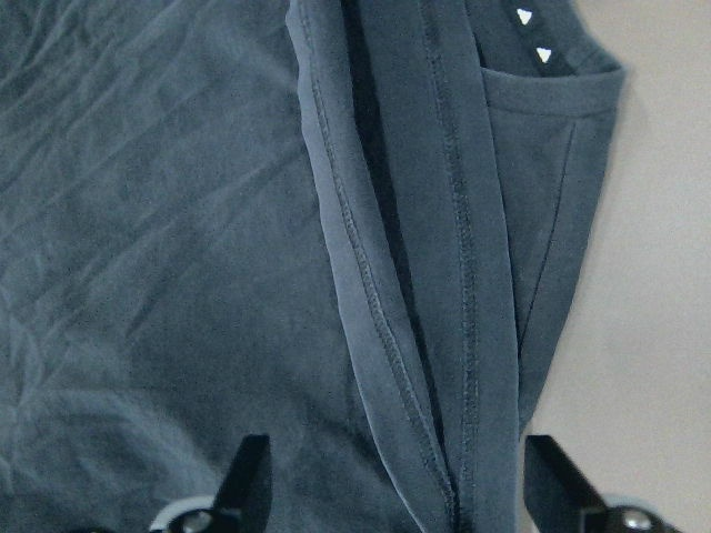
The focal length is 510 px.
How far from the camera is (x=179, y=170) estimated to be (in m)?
0.282

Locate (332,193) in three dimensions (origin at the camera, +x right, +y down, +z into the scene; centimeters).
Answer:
(-1.2, -3.4, 24.8)

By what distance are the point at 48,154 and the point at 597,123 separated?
30.5 centimetres

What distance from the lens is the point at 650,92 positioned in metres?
0.221

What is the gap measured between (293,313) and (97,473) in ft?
0.434

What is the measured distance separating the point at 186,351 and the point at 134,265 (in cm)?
5.6

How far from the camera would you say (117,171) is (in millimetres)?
296

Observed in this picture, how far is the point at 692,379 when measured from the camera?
200 millimetres

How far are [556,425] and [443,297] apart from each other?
70mm

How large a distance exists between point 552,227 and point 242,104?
172mm

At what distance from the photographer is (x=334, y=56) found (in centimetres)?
25.6

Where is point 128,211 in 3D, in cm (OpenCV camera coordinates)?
(-12.9, -3.0, 28.9)

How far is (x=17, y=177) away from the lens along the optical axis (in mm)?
311

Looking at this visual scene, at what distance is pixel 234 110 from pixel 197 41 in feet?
0.164

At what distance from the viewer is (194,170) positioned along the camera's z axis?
0.914 ft

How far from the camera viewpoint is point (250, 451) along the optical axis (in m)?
0.129

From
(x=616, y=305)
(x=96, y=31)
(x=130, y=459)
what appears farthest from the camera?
(x=96, y=31)

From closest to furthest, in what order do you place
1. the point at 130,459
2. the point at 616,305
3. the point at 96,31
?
the point at 616,305, the point at 130,459, the point at 96,31

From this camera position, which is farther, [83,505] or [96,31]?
[96,31]

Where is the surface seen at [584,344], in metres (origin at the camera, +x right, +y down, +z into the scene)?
(0.095, 0.033, 0.213)

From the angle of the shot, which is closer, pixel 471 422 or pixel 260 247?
pixel 471 422

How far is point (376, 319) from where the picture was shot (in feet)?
0.756
